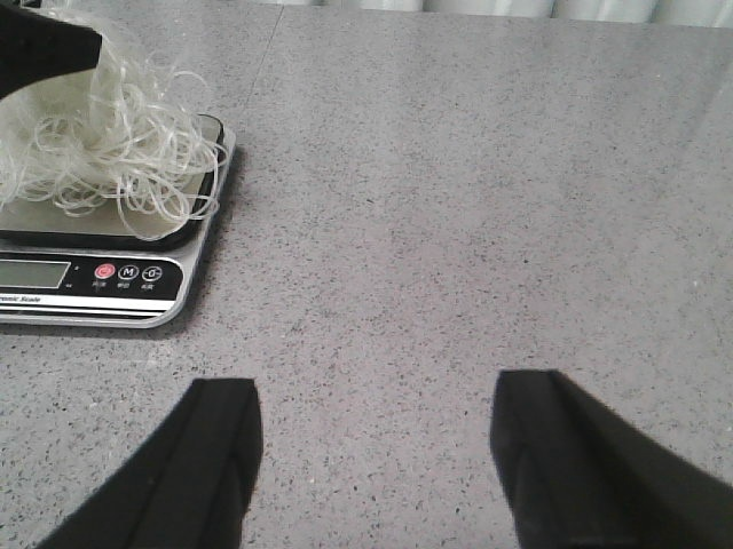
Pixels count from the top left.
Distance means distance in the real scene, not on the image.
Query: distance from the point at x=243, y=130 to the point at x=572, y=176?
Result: 28.6 cm.
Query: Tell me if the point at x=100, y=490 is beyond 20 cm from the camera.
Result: Nope.
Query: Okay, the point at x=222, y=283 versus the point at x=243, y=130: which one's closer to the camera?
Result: The point at x=222, y=283.
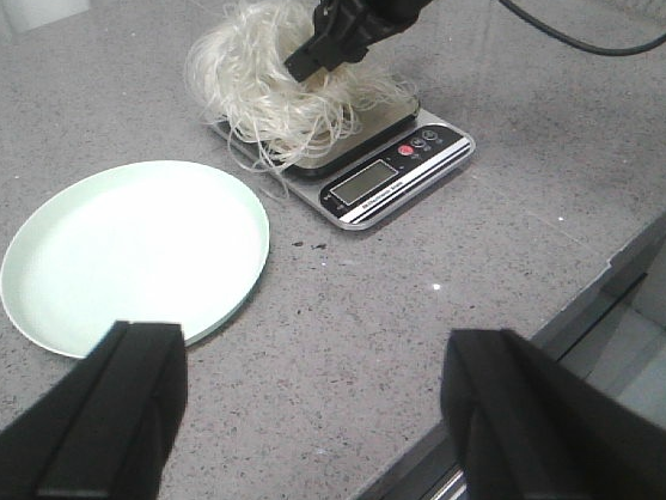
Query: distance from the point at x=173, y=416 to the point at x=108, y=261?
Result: 34.2 cm.
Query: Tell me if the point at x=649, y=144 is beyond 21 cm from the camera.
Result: Yep.
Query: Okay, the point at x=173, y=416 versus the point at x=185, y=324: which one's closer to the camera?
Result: The point at x=173, y=416.
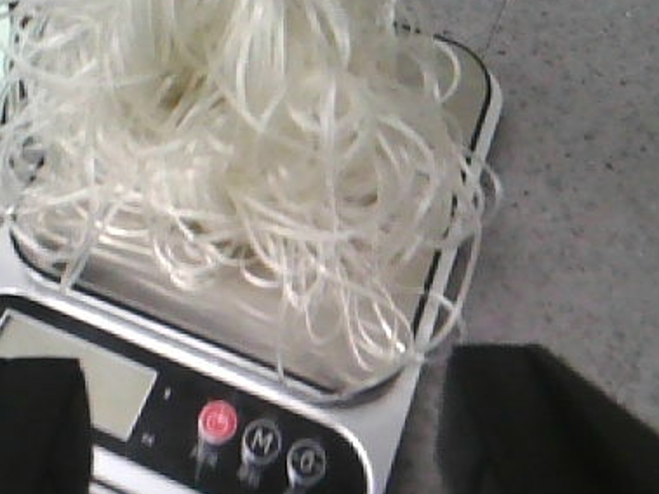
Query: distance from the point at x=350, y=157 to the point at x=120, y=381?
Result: 10.3 cm.
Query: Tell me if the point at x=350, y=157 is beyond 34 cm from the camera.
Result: Nope.
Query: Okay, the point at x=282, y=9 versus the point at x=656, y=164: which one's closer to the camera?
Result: The point at x=282, y=9.
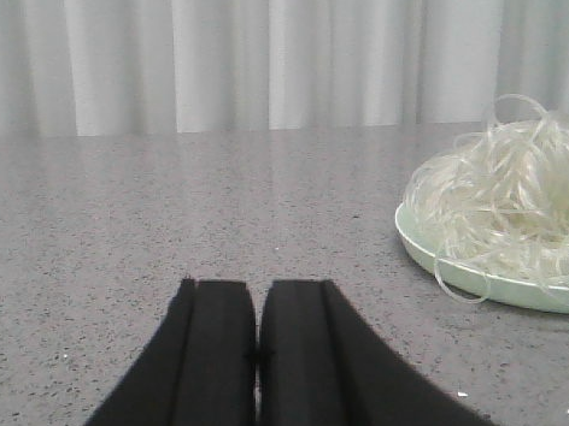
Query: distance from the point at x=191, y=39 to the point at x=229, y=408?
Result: 72.3 cm.
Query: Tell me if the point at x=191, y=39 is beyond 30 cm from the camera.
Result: Yep.
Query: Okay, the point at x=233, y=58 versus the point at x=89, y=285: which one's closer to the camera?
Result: The point at x=89, y=285.
